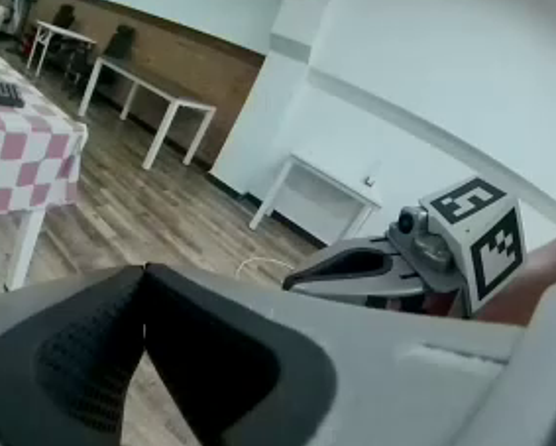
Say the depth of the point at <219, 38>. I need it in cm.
The depth is 310 cm.
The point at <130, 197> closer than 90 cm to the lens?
nope
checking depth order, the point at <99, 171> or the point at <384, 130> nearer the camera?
The point at <99, 171> is in front.
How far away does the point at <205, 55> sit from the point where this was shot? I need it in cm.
It's 321 cm away.
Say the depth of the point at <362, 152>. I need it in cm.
About 314 cm.
